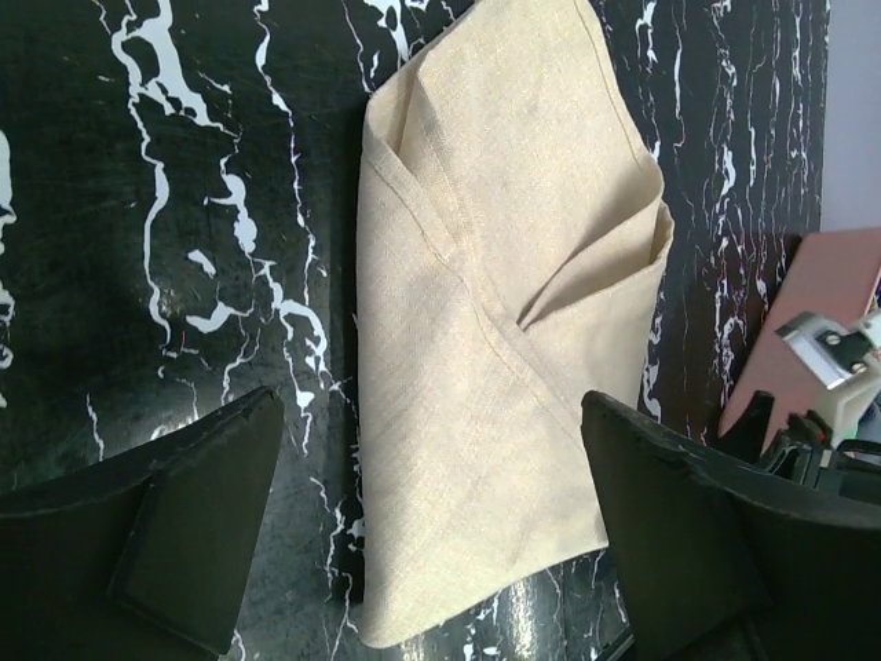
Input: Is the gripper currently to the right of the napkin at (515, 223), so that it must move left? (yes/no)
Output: no
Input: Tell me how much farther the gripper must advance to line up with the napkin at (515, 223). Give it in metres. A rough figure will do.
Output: 0.15 m forward.
